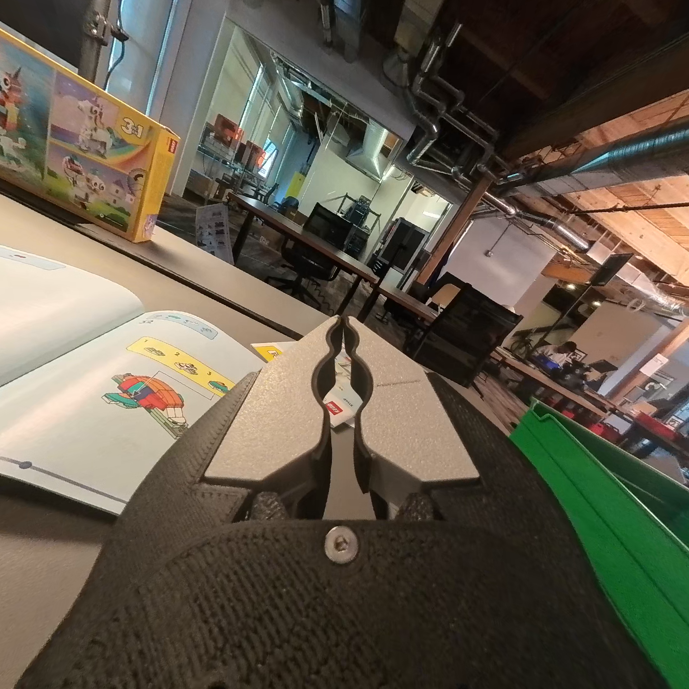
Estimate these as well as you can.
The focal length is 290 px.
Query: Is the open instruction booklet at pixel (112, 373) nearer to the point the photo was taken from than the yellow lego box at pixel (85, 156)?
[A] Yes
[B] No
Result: [A]
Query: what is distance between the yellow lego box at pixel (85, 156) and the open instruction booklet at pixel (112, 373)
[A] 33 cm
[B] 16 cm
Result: [A]
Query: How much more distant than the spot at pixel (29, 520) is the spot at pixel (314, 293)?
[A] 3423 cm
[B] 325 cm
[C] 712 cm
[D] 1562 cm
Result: [B]
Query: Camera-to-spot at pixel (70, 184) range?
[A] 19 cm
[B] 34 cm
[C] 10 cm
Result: [B]
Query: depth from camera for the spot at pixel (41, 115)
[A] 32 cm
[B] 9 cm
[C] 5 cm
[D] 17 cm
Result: [A]
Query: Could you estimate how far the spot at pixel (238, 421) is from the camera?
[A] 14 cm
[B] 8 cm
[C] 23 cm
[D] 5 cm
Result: [B]
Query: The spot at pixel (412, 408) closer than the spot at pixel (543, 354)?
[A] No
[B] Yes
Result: [B]
